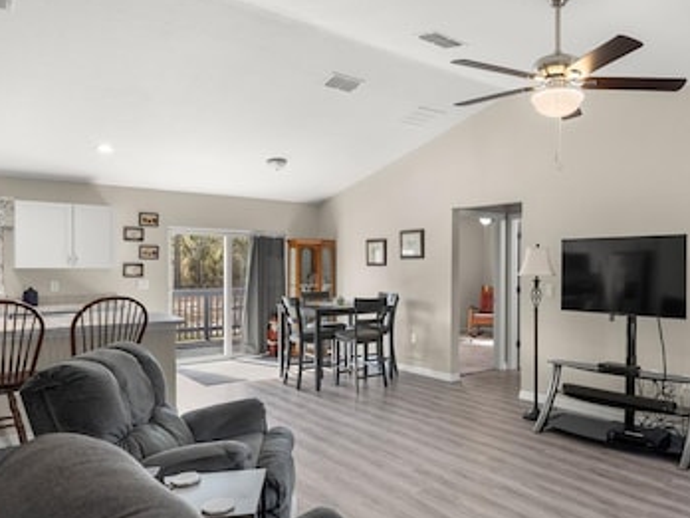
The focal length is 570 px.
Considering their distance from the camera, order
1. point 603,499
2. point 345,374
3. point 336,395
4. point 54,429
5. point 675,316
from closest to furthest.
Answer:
point 54,429 < point 603,499 < point 675,316 < point 336,395 < point 345,374

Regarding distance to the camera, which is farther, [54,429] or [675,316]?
[675,316]

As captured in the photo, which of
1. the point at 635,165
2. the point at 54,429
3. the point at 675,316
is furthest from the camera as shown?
the point at 635,165

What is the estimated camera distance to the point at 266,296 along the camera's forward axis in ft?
29.6

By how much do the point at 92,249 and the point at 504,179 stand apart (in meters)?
4.86

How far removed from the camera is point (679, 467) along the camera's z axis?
11.8 ft

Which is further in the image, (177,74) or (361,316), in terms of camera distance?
(361,316)

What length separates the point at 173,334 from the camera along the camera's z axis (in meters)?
5.18

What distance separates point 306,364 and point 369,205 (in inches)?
92.2

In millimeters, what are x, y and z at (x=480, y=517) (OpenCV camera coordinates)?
(763, 1440, 3076)

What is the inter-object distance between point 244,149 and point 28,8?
2946 millimetres

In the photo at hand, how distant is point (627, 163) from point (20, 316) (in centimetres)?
516

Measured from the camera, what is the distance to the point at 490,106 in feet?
19.6

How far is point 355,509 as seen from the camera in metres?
3.28

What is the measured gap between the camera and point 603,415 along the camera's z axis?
4.84 m

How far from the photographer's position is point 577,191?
508 centimetres

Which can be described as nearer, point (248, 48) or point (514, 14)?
point (514, 14)

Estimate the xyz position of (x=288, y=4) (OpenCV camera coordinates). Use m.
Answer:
(-0.32, -1.58, 3.72)

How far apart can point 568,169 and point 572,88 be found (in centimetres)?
269

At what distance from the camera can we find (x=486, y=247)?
37.0 feet

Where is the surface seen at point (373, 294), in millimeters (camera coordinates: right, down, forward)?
(445, 504, 8066)

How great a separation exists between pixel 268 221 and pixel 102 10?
5080mm

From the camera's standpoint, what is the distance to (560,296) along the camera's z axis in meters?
5.16
